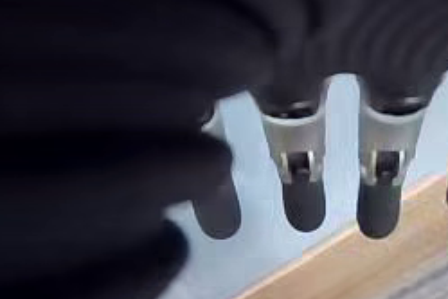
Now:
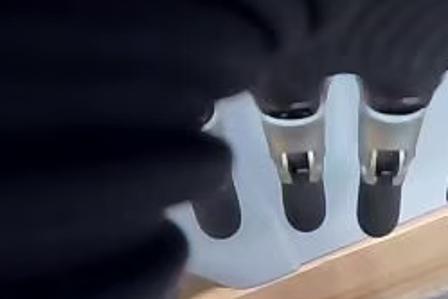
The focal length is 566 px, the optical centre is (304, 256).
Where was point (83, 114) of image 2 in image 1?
on the gripper
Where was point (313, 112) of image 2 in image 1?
on the gripper
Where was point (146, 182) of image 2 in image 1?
on the gripper
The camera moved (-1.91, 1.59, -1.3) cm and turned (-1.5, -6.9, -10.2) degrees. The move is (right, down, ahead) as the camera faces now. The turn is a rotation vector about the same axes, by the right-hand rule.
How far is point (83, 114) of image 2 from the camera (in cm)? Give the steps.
Same point in image 1: it moves with the camera, so can't triangulate
Depth ≈ 6.0 cm
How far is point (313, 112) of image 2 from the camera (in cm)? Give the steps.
Same point in image 1: it moves with the camera, so can't triangulate
Depth ≈ 19.4 cm
